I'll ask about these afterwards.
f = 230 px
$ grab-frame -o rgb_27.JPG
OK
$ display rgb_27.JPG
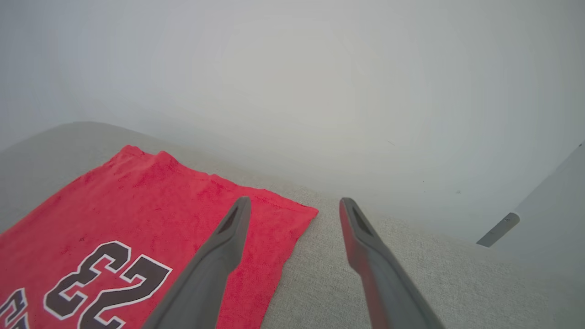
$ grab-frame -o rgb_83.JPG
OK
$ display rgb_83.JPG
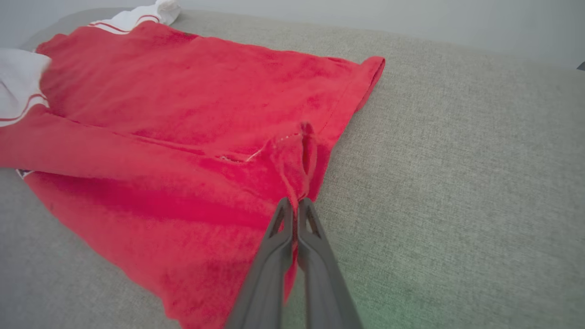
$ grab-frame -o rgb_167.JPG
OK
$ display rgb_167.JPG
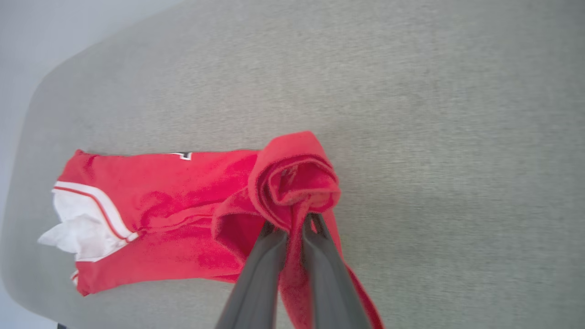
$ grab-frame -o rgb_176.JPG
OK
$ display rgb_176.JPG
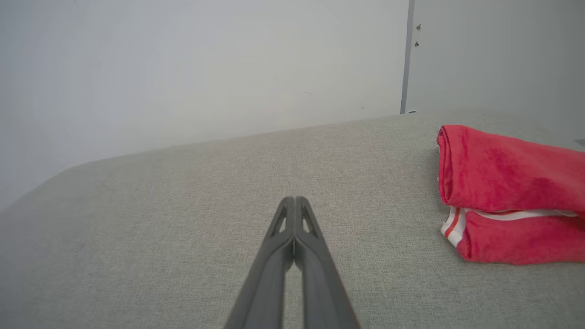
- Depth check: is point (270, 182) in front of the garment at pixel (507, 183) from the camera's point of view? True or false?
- false
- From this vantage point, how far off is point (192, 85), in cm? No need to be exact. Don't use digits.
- sixty-two centimetres
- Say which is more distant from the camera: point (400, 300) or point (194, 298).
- point (194, 298)
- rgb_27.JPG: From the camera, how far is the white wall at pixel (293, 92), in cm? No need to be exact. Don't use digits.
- forty-four centimetres
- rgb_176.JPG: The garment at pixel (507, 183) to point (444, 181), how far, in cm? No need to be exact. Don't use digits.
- five centimetres
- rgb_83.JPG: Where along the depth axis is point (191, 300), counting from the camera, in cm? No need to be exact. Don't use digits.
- twelve centimetres
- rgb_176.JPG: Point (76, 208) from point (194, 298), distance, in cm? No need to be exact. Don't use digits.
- thirty-two centimetres
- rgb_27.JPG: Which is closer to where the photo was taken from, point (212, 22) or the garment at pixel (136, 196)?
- the garment at pixel (136, 196)
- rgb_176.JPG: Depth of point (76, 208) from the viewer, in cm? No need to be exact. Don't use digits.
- thirty-six centimetres
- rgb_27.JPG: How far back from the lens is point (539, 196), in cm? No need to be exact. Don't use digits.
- forty-one centimetres
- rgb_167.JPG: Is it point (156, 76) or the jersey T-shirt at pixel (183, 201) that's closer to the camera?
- the jersey T-shirt at pixel (183, 201)
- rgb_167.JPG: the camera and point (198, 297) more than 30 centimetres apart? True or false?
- false
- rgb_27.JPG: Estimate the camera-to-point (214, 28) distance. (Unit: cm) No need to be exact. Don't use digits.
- forty-two centimetres
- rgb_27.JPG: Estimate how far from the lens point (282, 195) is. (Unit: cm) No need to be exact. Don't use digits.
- thirty-four centimetres
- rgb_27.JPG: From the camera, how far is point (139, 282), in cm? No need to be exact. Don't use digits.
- twenty-two centimetres
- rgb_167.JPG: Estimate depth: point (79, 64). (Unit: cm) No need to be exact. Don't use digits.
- forty-two centimetres
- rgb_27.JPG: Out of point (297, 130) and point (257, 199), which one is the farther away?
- point (297, 130)
